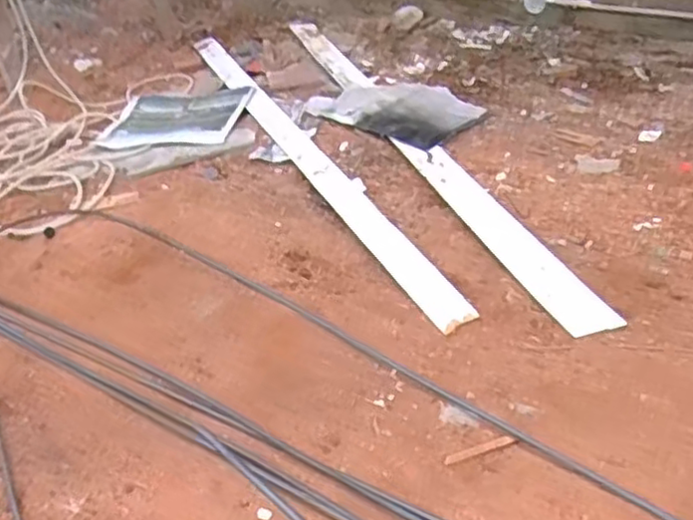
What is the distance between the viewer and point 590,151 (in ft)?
4.453

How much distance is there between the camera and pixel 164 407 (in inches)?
35.45

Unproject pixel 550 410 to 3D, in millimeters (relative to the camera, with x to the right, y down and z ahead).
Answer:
(248, 184, 844)

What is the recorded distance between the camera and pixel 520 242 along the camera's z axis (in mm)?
1157

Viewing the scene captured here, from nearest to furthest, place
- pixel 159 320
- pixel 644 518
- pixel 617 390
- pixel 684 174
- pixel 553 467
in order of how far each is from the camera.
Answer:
pixel 644 518 → pixel 553 467 → pixel 617 390 → pixel 159 320 → pixel 684 174

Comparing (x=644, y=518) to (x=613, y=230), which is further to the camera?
(x=613, y=230)

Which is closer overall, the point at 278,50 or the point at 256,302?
the point at 256,302

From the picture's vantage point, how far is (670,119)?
1413 mm

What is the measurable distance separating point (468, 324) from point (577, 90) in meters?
0.814

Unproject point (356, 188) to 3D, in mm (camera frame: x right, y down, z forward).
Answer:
(21, -142, 1375)

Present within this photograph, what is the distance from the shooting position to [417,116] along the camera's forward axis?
5.033ft

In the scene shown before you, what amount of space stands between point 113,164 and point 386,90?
2.145 ft

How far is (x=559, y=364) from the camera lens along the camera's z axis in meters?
0.917

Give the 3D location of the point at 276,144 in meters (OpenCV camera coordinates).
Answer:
(-0.155, -0.254, 1.530)

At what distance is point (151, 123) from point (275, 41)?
512 mm

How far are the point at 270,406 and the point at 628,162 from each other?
2.778 feet

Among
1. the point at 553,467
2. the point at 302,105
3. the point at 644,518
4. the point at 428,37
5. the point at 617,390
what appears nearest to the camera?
the point at 644,518

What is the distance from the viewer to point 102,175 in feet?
4.922

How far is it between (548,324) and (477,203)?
339 millimetres

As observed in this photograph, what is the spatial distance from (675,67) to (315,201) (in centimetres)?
92.1

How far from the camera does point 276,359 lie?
96.1cm

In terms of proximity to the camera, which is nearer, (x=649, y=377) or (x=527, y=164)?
(x=649, y=377)

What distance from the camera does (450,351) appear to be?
955mm
